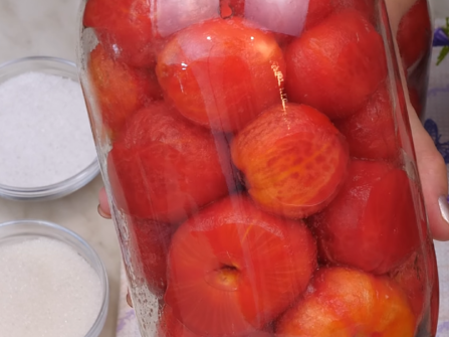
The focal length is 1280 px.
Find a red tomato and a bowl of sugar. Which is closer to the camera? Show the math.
Red tomato: pixel (237, 267), depth ≈ 51.5 cm
Bowl of sugar: pixel (22, 299), depth ≈ 75.6 cm
Comparison: 51.5 < 75.6
Closer: red tomato
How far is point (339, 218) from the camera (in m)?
0.523
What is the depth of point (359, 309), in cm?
52.1
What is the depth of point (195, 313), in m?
0.529
